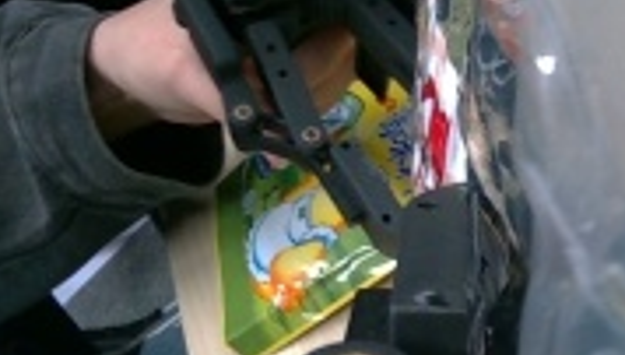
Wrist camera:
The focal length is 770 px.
- In this picture, how far from the camera is the point at (x=384, y=110)?
- Approx. 38.1 centimetres
- What's the depth to the point at (x=293, y=279)?
- Approx. 34.0 centimetres
- Is the point at (x=226, y=43) less than 20 centimetres from the camera?
- Nope
- Between the point at (x=29, y=198) and the point at (x=166, y=43), how far is it?
- Approx. 14.9 centimetres
